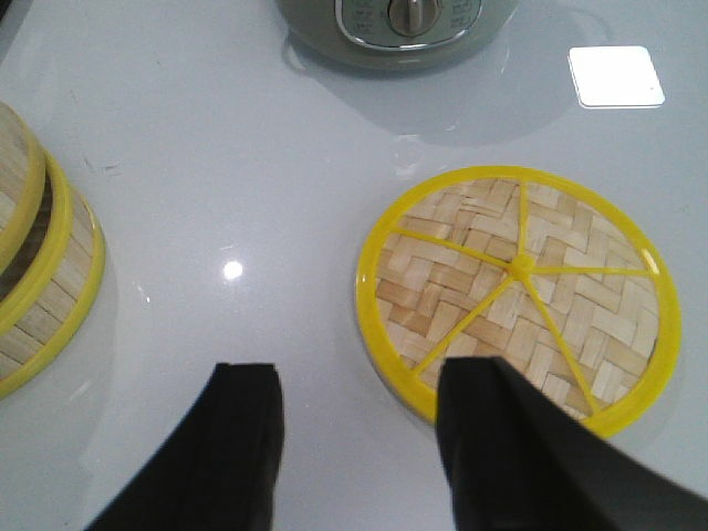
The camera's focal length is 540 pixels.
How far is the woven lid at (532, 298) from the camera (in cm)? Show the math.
Physical size ≈ 21.9 cm
Opposite edges: (358, 283), (678, 311)
Size in pixels = √((678 - 358)² + (311 - 283)²) = 321 px
Distance from the camera = focal length · physical size / size in pixels = 540 · 21.9 / 321 = 36.8 cm
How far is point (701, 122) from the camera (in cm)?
48.4
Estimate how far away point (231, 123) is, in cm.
50.3
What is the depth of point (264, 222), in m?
0.445
